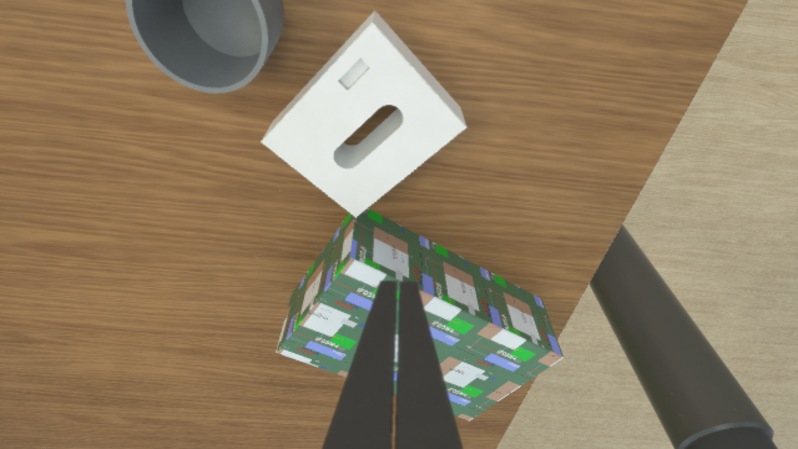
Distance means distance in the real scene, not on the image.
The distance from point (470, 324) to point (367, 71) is 0.156 metres.
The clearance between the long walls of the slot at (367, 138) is 0.014 metres.
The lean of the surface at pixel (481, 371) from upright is 90°.
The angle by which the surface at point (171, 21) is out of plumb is 4°.
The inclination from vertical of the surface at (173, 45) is 3°.
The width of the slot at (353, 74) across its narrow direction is 0.006 metres.
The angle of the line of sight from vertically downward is 37°.
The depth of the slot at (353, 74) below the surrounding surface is 0.004 metres.
